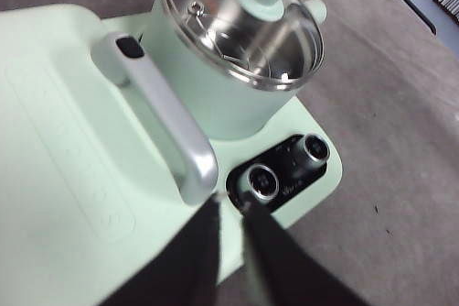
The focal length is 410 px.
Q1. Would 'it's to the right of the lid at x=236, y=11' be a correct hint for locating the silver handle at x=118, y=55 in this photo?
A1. no

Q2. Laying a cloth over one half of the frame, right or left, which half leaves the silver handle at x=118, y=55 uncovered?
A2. right

